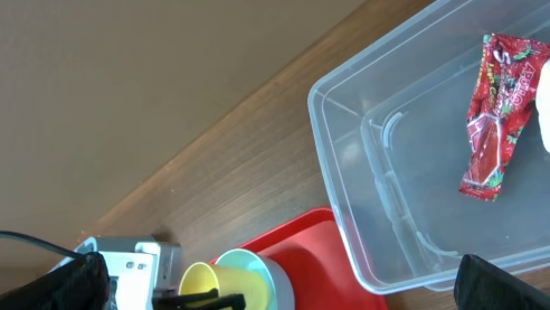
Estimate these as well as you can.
The red wrapper near x=514, y=58 sits 0.287 m from the gripper's fingertips.
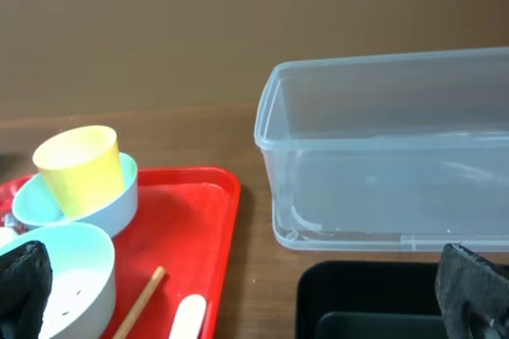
The cup near x=77, y=158 sits 0.310 m from the gripper's fingertips.
